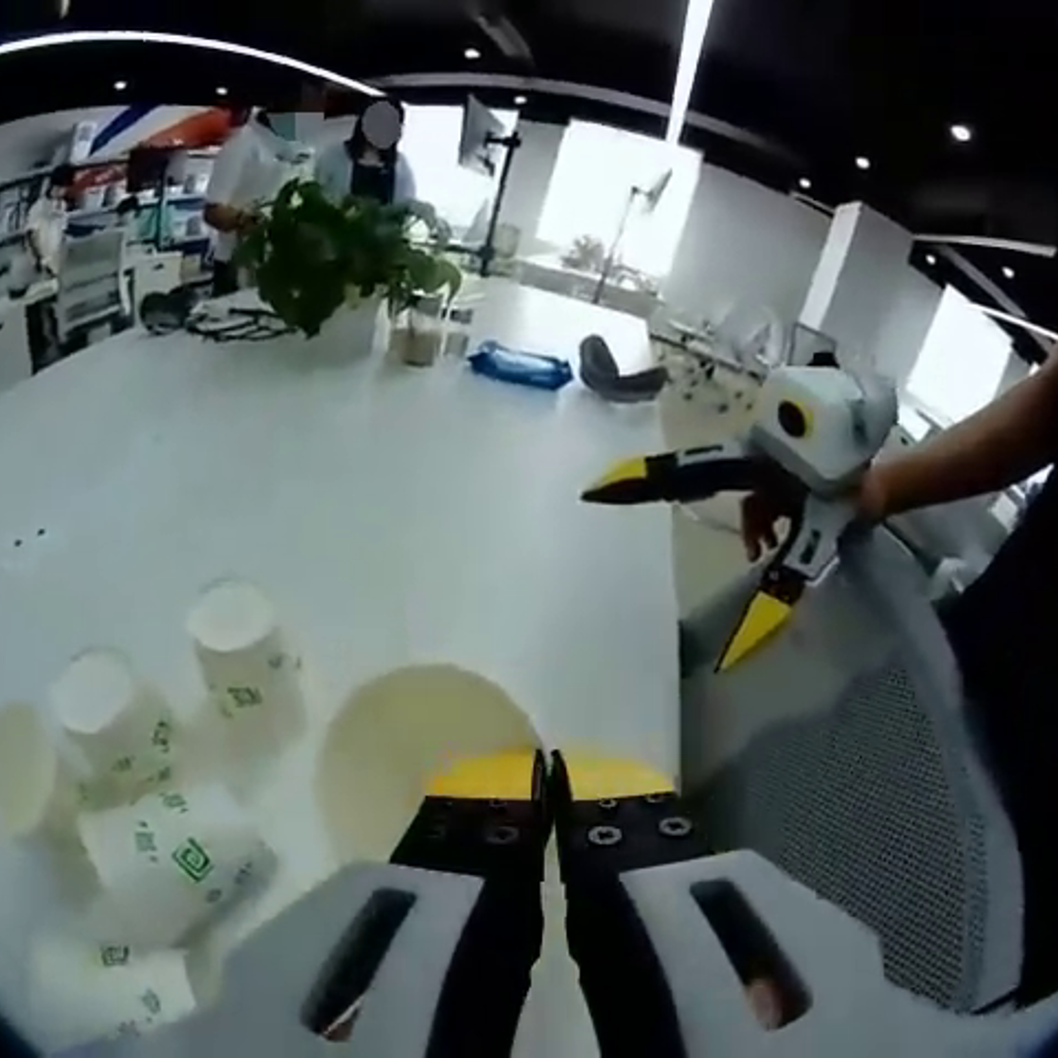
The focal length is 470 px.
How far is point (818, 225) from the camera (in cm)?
381.1
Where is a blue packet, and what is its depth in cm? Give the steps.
Location: (527, 369)
Endpoints: (474, 354), (570, 379)
Size in the image = sqrt((570 - 474)^2 + (379 - 354)^2) = 99 px
Real size ≈ 17.0 cm
Depth = focal length * real size / size in the image = 470 * 17.0 / 99 = 80.7 cm
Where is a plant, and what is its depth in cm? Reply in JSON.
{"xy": [318, 254], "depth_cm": 52.2}
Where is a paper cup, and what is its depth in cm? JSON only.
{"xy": [206, 849], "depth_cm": 12.2}
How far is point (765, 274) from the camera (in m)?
4.24
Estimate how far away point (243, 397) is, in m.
0.53
